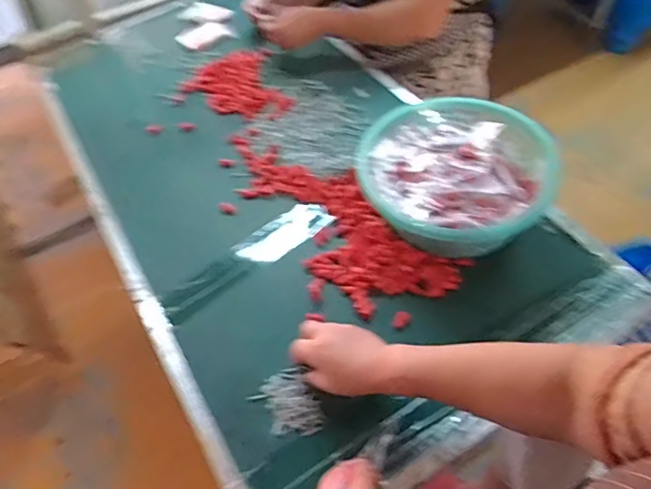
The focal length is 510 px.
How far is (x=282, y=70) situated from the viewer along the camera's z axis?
1.087 meters

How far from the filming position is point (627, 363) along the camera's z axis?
0.405 m

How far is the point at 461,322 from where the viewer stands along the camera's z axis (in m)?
0.701

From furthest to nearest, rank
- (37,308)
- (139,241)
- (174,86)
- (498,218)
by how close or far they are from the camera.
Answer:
(37,308)
(174,86)
(139,241)
(498,218)

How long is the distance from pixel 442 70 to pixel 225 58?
0.509 meters

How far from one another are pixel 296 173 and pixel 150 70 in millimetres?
478

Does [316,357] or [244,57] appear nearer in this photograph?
[316,357]

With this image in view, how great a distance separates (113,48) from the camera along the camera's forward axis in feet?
3.885

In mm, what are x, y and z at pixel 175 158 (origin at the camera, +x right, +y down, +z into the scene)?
(-271, -155, 919)

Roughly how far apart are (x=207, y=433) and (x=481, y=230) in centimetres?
42.7

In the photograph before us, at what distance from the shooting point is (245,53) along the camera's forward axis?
3.648 feet

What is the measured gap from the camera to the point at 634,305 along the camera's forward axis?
678mm

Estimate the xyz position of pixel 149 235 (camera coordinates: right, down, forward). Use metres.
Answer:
(-0.282, -0.014, 0.815)

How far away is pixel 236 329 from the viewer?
2.303ft

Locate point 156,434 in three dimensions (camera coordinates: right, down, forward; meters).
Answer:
(-0.442, 0.498, 1.332)

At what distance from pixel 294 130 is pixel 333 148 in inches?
3.32

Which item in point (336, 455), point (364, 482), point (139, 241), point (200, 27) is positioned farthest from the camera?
point (200, 27)

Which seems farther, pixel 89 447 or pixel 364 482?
pixel 89 447

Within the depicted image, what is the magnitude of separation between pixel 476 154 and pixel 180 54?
0.714 m

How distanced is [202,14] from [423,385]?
1.043 meters

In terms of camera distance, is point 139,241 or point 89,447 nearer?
point 139,241

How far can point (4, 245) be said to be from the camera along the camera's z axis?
4.541 feet

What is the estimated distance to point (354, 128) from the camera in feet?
3.060
